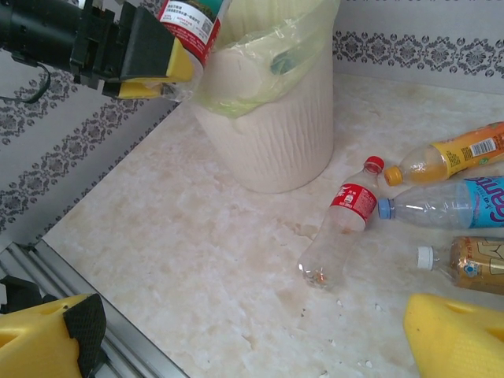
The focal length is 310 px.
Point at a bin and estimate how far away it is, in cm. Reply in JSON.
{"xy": [263, 101], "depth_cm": 39.8}
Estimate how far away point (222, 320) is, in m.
0.47
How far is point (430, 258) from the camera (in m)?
0.40
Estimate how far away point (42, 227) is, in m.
0.74
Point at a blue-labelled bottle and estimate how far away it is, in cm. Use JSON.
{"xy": [469, 202], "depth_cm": 40.7}
